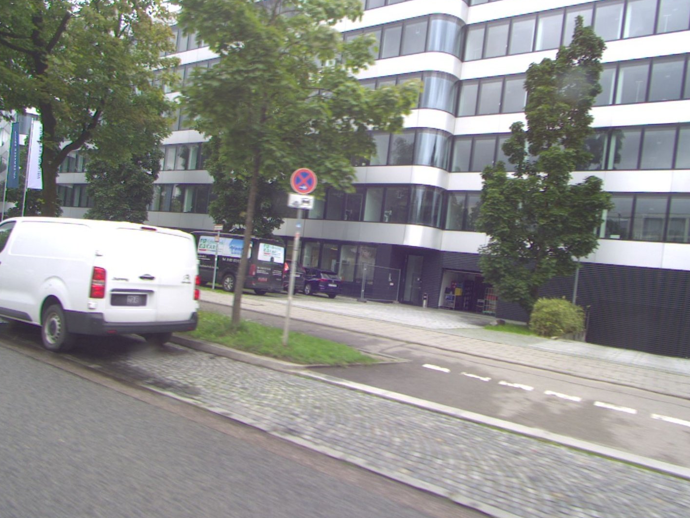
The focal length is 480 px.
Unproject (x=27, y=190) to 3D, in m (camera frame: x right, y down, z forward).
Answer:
(-26.51, -5.51, 41.34)

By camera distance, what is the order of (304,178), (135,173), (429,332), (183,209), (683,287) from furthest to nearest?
(183,209)
(135,173)
(683,287)
(429,332)
(304,178)

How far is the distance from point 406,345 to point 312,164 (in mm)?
3988

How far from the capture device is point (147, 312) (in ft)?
23.3

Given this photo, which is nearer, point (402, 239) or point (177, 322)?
point (177, 322)

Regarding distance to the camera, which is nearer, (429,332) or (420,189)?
(429,332)

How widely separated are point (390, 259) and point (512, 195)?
10.5 m

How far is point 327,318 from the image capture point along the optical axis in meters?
12.8

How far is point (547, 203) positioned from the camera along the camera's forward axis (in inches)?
765

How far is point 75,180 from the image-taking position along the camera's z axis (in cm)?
4805

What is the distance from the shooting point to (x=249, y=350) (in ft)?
26.3

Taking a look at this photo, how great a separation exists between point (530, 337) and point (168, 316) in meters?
11.3

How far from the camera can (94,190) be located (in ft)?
114

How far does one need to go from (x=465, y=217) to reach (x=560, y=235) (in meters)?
7.26

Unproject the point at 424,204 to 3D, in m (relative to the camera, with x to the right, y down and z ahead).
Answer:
(5.28, -3.47, 31.65)

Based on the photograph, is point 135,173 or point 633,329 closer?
point 633,329

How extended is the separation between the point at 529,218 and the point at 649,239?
11104mm

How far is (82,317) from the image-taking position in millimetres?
6670

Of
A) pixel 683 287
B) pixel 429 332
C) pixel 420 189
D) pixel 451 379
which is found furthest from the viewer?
pixel 420 189

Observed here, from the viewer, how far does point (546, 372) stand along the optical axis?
27.5 ft

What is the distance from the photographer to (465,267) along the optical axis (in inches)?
1063

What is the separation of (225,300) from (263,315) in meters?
3.26

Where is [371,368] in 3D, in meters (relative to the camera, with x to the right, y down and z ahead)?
(0.43, 1.73, 7.78)
